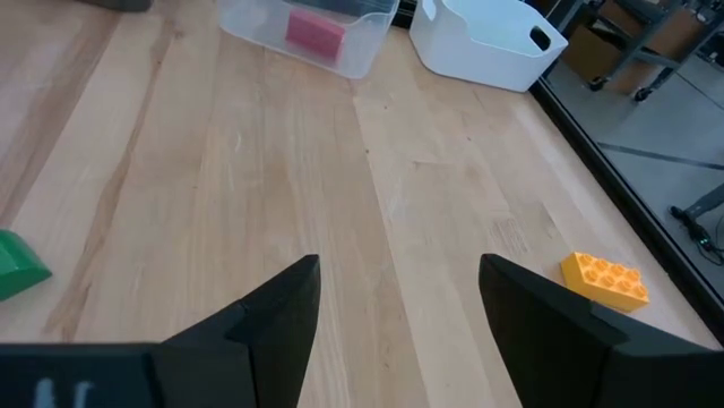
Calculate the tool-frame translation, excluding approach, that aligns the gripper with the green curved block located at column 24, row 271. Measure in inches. left 6.7, down 1.3
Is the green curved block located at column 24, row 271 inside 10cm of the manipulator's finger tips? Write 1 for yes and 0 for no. 0
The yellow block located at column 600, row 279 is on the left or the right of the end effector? right
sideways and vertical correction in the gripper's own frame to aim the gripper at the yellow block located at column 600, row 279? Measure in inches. right 6.9, down 3.9
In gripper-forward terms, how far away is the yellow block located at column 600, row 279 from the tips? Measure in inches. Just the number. 6.0
